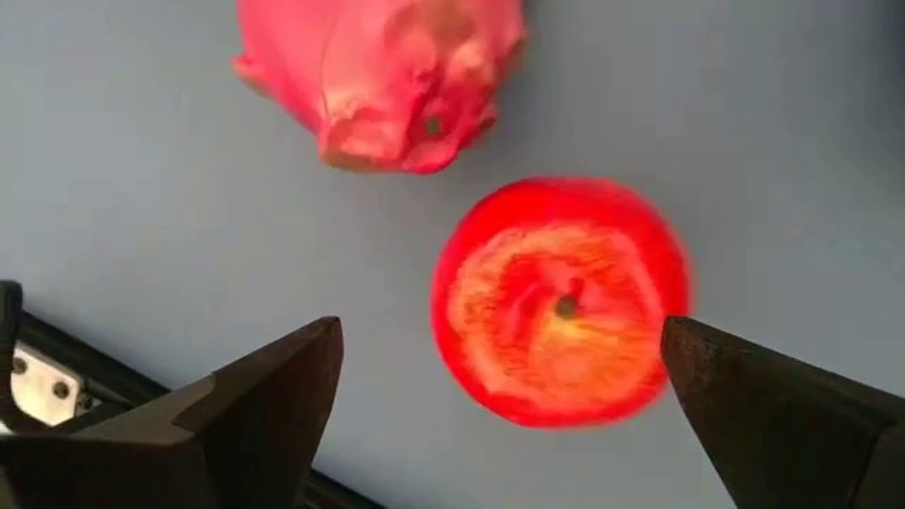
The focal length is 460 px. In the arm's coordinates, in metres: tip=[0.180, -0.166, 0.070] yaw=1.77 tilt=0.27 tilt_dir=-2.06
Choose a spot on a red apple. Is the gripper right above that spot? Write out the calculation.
Red apple: pixel (557, 300)
Where the gripper would land: (506, 316)
Offset right in the picture ~ 0.014 m
Offset up in the picture ~ 0.005 m
Picture right, in the arm's axes = (cos(yaw), sin(yaw)) = (cos(1.77), sin(1.77)) = (-0.198, 0.980)
Picture up, in the arm's axes = (-sin(yaw), cos(yaw)) = (-0.980, -0.198)
Move = offset right * picture right + offset up * picture up = 0.014 * (-0.198, 0.980) + 0.005 * (-0.980, -0.198) = (-0.008, 0.013) m
Goal = tip + move = (0.180, -0.166) + (-0.008, 0.013) = (0.172, -0.153) m
Distance to move = sqrt((-0.008)**2 + 0.013**2) = 0.015 m
Lined up (within 0.02 m)? 0.015 < 0.02, so yes
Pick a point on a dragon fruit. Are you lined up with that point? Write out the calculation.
Dragon fruit: pixel (381, 71)
Where the gripper would land: (506, 316)
Offset right in the picture ~ -0.030 m
Offset up in the picture ~ 0.063 m
Picture right, in the arm's axes = (cos(yaw), sin(yaw)) = (cos(1.77), sin(1.77)) = (-0.198, 0.980)
Picture up, in the arm's axes = (-sin(yaw), cos(yaw)) = (-0.980, -0.198)
Move = offset right * picture right + offset up * picture up = -0.030 * (-0.198, 0.980) + 0.063 * (-0.980, -0.198) = (-0.056, -0.042) m
Goal = tip + move = (0.180, -0.166) + (-0.056, -0.042) = (0.124, -0.208) m
Distance to move = sqrt((-0.056)**2 + (-0.042)**2) = 0.070 m
Lined up (within 0.02 m)? 0.070 >= 0.02, so no
